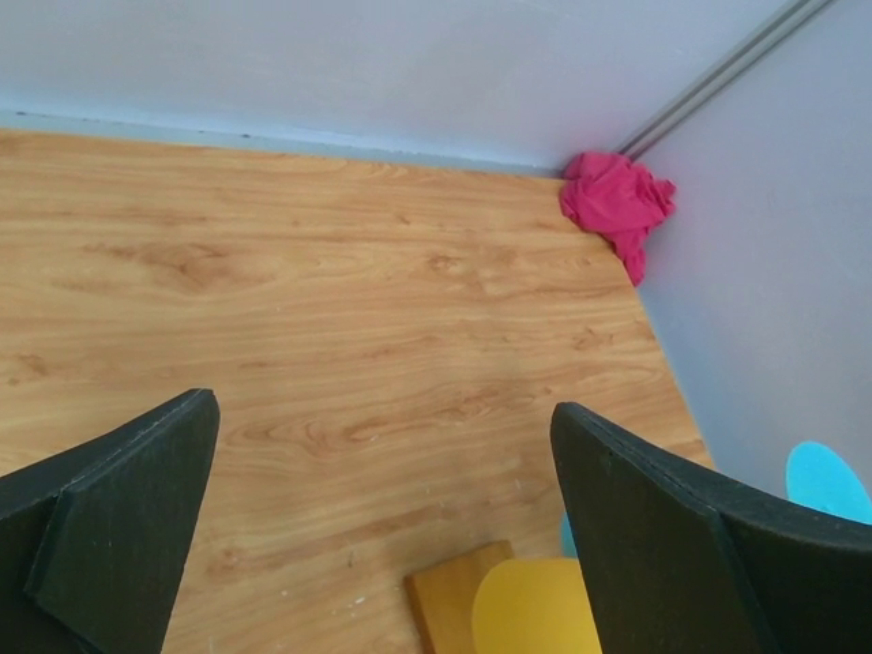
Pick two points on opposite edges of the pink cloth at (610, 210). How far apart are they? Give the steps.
Actual size ≈ 14.6 cm
Edges: (565, 185), (648, 231)
Apparent size = √((648 − 565)² + (231 − 185)²) = 95 px
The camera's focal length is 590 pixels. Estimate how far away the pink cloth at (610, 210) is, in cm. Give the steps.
Distance from the camera = focal length × actual size ÷ apparent size = 590 × 14.6 ÷ 95 = 90.7 cm
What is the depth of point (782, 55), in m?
0.774
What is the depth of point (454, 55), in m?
0.674
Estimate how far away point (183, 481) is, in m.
0.127
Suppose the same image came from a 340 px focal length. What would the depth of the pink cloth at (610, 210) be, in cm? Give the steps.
Distance from the camera = focal length × actual size ÷ apparent size = 340 × 14.6 ÷ 95 = 52.3 cm
